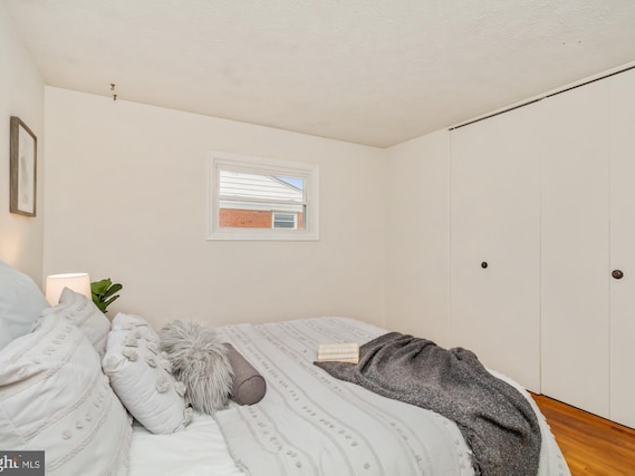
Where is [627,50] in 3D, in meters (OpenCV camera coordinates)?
(1.88, -1.14, 2.04)

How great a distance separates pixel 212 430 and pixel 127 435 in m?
0.27

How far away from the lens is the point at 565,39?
193cm

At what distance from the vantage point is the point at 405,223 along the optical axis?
3.97 meters

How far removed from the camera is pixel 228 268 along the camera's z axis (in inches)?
130

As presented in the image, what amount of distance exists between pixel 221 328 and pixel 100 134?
1830 mm

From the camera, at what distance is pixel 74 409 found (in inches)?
34.9

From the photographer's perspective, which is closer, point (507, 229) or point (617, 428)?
point (617, 428)

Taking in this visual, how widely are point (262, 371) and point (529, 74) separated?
2.57 metres

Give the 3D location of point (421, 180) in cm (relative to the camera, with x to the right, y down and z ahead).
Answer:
(115, -64, 377)

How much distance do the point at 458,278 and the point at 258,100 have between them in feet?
8.07

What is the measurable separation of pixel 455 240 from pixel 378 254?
3.45 feet

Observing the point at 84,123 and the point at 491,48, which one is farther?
the point at 84,123

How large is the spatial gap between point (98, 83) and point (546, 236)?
11.7 ft

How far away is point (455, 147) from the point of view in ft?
11.1

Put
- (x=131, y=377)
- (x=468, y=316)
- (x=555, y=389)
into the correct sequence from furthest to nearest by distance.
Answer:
(x=468, y=316)
(x=555, y=389)
(x=131, y=377)

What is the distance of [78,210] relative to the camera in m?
2.74

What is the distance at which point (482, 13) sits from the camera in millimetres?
1731

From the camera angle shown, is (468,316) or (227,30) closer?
(227,30)

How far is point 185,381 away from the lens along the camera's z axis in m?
1.36

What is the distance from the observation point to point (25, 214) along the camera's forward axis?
206 cm

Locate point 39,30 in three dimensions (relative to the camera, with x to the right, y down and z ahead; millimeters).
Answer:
(-1550, -1160, 1959)

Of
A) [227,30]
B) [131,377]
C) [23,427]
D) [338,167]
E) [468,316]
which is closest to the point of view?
[23,427]
